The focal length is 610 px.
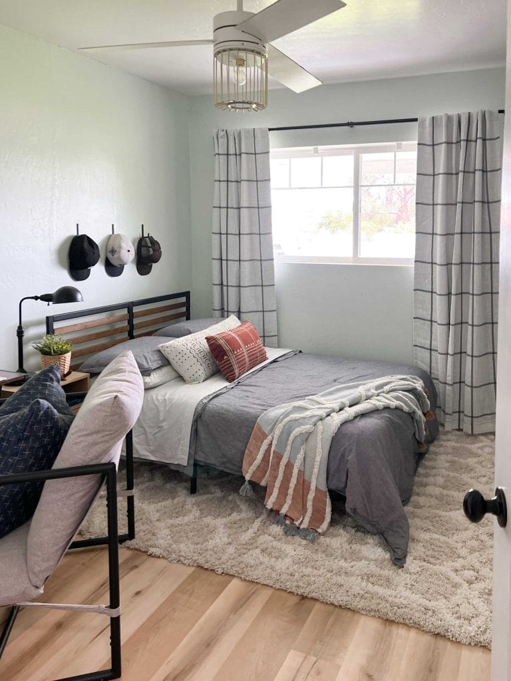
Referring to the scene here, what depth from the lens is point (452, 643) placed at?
2.19 metres

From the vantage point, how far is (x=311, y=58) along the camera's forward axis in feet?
12.8

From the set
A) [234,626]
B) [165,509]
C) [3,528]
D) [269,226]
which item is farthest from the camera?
[269,226]

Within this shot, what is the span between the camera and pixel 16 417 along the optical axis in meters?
1.96

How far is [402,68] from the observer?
4148 mm

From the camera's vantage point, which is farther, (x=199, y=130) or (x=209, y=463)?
(x=199, y=130)

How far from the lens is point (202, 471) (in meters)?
3.63

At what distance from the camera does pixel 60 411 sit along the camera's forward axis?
7.47ft

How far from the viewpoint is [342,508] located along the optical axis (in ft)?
10.3

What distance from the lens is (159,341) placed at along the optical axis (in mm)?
3936

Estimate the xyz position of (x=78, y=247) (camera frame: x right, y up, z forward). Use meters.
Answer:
(-1.12, 0.59, 3.81)

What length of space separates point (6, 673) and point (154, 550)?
845mm

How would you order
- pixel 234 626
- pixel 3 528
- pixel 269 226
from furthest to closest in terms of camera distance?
1. pixel 269 226
2. pixel 234 626
3. pixel 3 528

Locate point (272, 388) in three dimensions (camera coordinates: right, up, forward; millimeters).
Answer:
(102, -287, 3660)

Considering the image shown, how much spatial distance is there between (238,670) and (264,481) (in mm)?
1094

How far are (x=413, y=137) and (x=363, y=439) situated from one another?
2.55 meters

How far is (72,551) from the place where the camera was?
2.79 m

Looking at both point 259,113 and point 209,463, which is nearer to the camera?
point 209,463

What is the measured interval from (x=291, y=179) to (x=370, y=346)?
1491 millimetres

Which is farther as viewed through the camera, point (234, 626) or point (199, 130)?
point (199, 130)

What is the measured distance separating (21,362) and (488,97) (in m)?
3.49

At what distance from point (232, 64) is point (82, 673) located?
233cm

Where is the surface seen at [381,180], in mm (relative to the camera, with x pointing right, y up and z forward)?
(961, 1220, 4621)
